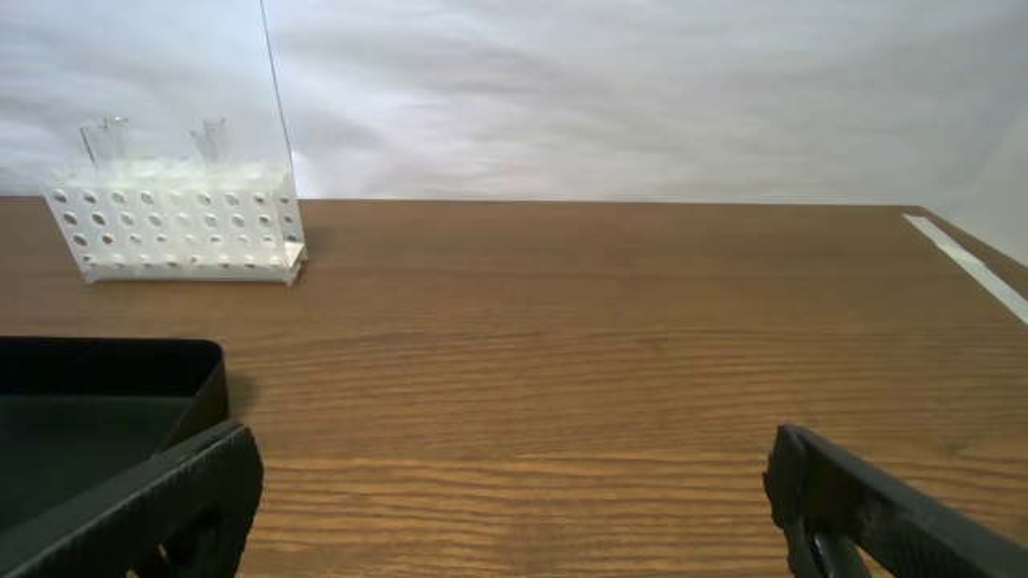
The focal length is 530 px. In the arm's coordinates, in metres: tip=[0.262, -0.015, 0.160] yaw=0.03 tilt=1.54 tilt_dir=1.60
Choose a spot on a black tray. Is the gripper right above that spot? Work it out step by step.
Black tray: pixel (105, 398)
Spot straight below the gripper: below the image
Gap right in the image ≈ -0.258 m
Gap up in the image ≈ 0.180 m
Image right, in the arm's axes = (cos(yaw), sin(yaw)) = (cos(0.03), sin(0.03)) = (1.000, 0.030)
Image up, in the arm's axes = (-sin(yaw), cos(yaw)) = (-0.030, 1.000)
Move = gap right × image right + gap up × image up = -0.258 × (1.000, 0.030) + 0.180 × (-0.030, 1.000) = (-0.263, 0.172) m
Goal = tip + move = (0.262, -0.015) + (-0.263, 0.172) = (-0.001, 0.157) m
Length of the move = √((-0.263)² + 0.172²) = 0.314 m
Lined up (within 0.02 m)? 0.314 ≥ 0.02, so no
